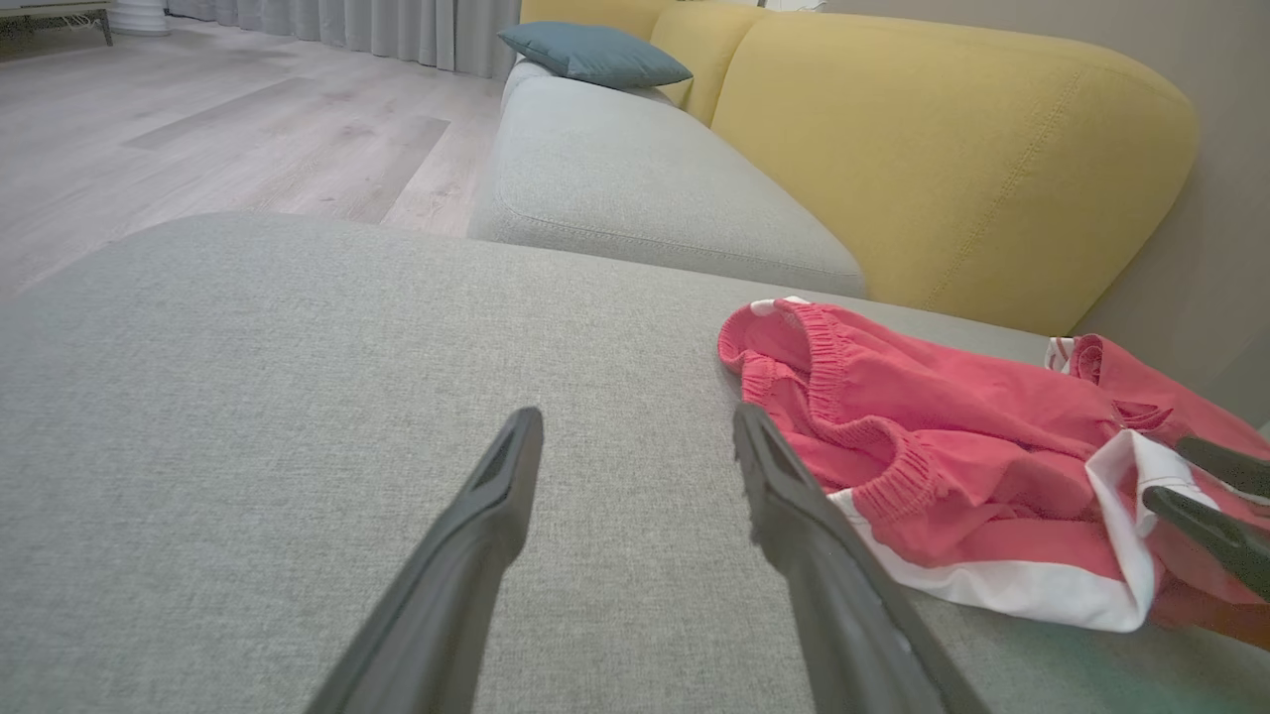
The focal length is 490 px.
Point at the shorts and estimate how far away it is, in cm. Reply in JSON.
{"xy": [922, 397], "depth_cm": 24.5}
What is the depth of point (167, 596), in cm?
14.5
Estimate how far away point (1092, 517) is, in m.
0.22
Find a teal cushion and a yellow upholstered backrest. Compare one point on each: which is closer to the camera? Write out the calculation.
Teal cushion: pixel (596, 54), depth ≈ 146.0 cm
Yellow upholstered backrest: pixel (952, 148), depth ≈ 64.1 cm
Depths: 64.1 < 146.0
Closer: yellow upholstered backrest
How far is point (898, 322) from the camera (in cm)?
45.4
